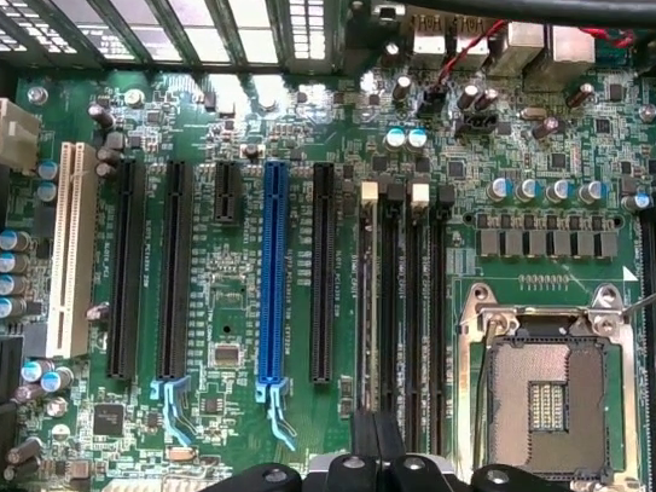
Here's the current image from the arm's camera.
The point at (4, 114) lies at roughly 183 mm from the camera.
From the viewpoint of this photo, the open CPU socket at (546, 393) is 198 mm away.
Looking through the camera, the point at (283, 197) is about 198 mm away.
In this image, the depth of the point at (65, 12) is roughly 173 mm.
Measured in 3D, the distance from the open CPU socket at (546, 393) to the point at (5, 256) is 231 mm.
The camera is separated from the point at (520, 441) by 195 mm.
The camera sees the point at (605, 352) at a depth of 199 mm.
